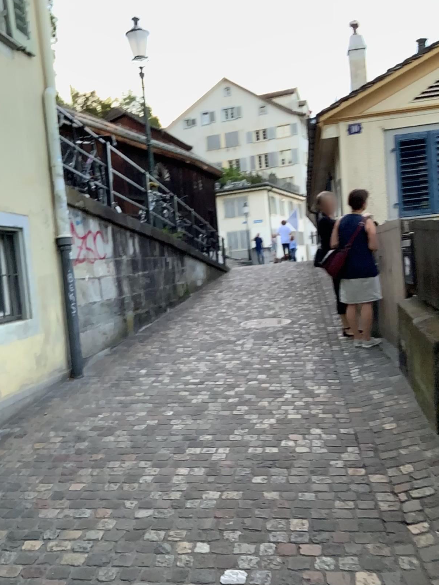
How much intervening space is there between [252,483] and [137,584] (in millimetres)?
1017

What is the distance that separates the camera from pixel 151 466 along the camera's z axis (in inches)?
137

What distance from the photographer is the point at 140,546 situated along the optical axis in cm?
259

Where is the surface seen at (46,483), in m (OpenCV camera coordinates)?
(-1.00, 1.11, 3.33)

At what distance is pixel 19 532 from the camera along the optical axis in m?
2.78

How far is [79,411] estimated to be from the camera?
15.3 feet

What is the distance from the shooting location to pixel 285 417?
4207 millimetres

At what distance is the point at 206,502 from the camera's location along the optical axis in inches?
117

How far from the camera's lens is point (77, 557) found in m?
2.53

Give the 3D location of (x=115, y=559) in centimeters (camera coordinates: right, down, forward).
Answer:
(-45, 116, 249)

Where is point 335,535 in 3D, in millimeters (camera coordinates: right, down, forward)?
(514, 1082, 2582)

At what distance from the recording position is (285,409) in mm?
4389

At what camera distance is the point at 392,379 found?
4806 millimetres
